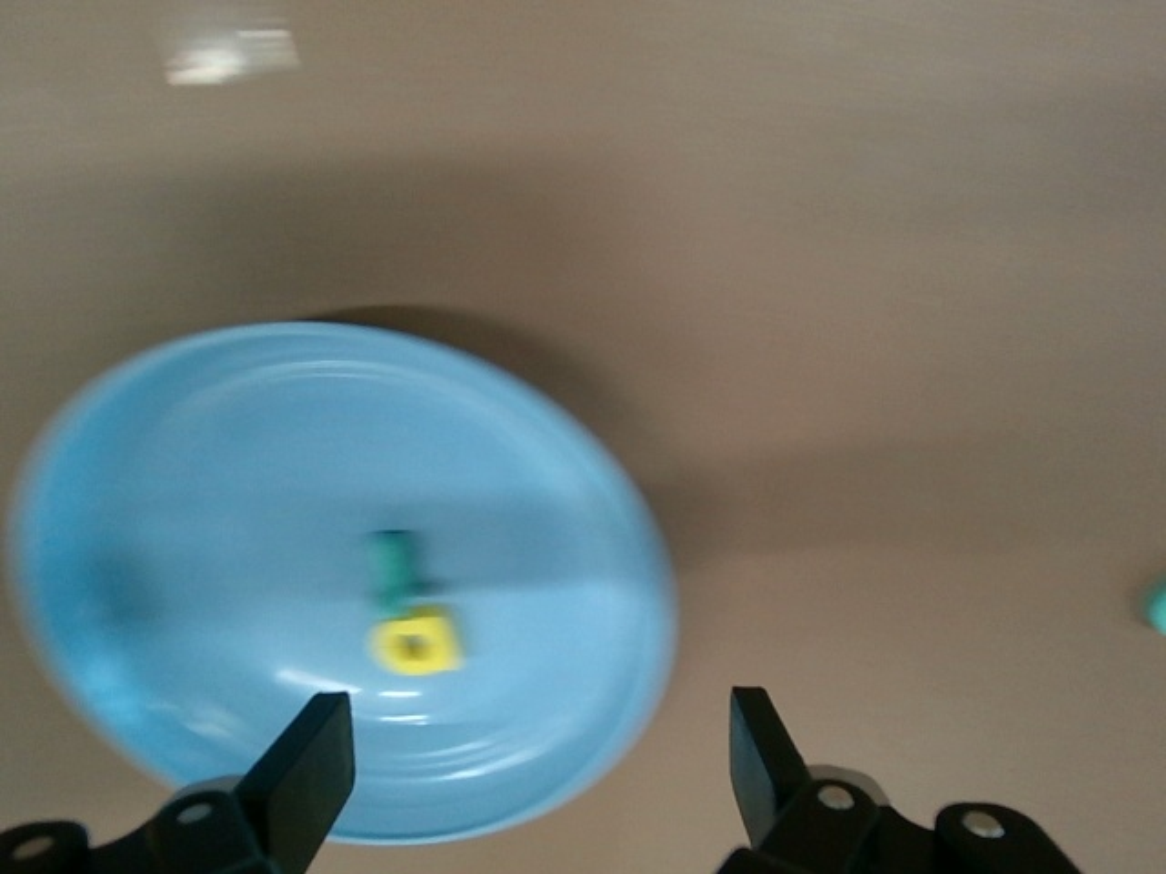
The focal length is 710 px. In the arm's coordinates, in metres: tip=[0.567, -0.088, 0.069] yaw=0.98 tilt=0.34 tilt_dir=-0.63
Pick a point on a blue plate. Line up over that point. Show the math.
Blue plate: at (204, 499)
Where the gripper would land: (558, 538)
Error right in the picture ≈ -0.114 m
Error up in the picture ≈ 0.016 m
Picture right, in the arm's axes = (cos(yaw), sin(yaw)) = (cos(0.98), sin(0.98)) = (0.557, 0.830)
Picture up, in the arm's axes = (-sin(yaw), cos(yaw)) = (-0.830, 0.557)
Move = error right * picture right + error up * picture up = -0.114 * (0.557, 0.830) + 0.016 * (-0.830, 0.557) = (-0.077, -0.086) m
Target = tip + move = (0.567, -0.088) + (-0.077, -0.086) = (0.490, -0.174) m
Distance to move = sqrt((-0.077)^2 + (-0.086)^2) = 0.115 m
Lined up before the move (within 0.02 m)? 0.115 >= 0.02, so no
